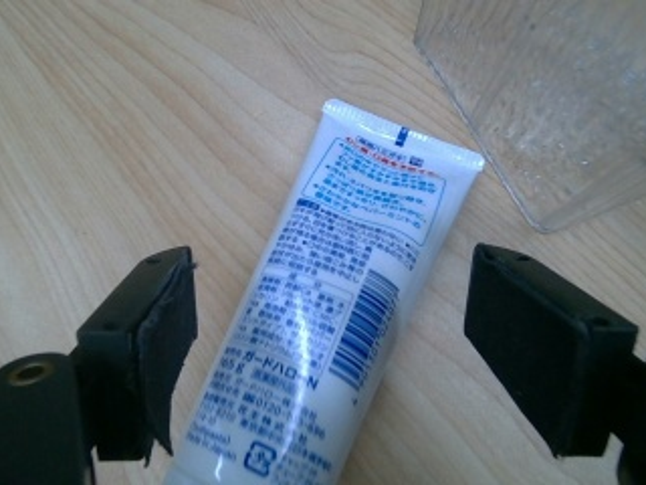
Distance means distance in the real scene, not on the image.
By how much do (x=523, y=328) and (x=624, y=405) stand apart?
18mm

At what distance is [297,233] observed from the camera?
12.9 cm

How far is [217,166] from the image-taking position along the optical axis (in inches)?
6.38

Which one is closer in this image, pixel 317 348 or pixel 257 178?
pixel 317 348

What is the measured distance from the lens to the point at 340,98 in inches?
6.92

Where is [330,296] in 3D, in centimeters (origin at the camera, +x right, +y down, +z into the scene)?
(0.2, 1.4, 11.9)

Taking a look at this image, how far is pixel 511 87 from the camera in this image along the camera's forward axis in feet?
0.46

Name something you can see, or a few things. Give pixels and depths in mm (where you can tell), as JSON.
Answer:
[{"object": "clear box", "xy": [576, 91]}, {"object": "tube", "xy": [342, 294], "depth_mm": 120}]

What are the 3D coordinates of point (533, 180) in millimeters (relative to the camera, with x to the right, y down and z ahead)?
(70, -21, 152)

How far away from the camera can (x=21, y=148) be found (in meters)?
0.16

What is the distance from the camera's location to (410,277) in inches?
5.19

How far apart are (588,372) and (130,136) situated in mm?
161

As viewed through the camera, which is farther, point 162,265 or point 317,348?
point 317,348

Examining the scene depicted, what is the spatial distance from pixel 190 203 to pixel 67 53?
0.295 feet

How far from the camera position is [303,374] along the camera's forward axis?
10.8cm

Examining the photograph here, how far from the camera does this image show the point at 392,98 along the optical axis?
0.581 feet
